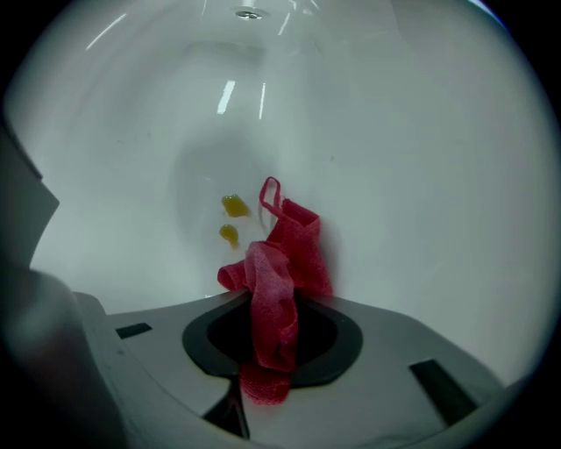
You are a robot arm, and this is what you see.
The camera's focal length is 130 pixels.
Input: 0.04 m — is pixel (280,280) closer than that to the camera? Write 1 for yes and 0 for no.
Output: 0
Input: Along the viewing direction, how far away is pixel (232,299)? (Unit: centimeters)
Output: About 8.0 cm.
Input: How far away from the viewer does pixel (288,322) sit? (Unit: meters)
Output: Estimated at 0.076 m.
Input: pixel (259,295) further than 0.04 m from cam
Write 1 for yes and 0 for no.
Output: 1
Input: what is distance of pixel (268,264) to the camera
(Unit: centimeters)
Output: It's 9.5 cm away.
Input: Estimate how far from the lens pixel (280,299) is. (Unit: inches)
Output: That's 3.2 in.
